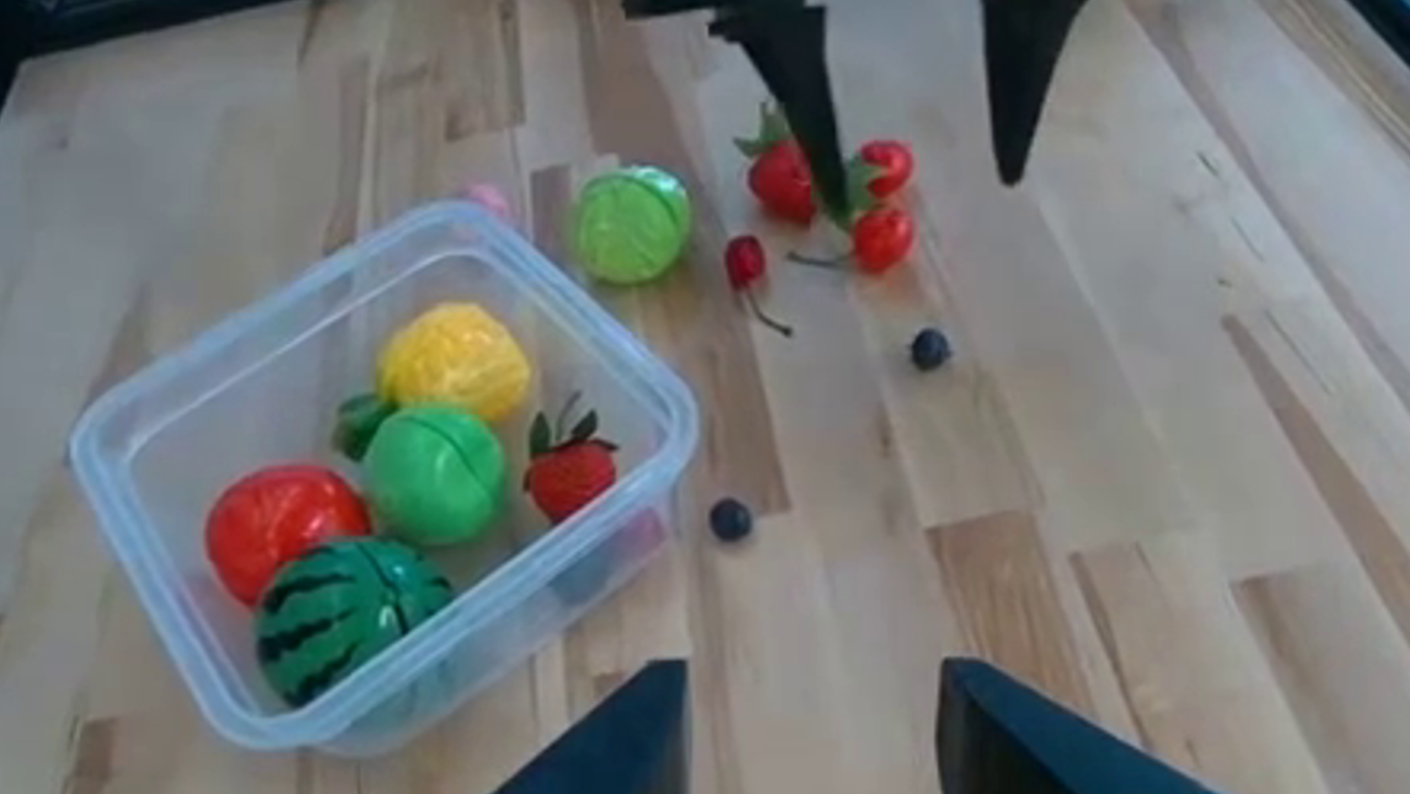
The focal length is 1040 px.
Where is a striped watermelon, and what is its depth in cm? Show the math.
Position in the image: (365, 588)
Endpoints: (260, 660), (414, 552)
Apparent span = √((414 − 260)² + (660 − 552)²) = 188 px
Actual span ≈ 5.6 cm
Depth = focal length × actual span ÷ apparent span = 1040 × 5.6 ÷ 188 = 31.0 cm
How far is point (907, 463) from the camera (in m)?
0.39
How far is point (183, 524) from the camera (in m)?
0.42
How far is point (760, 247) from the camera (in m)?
0.46
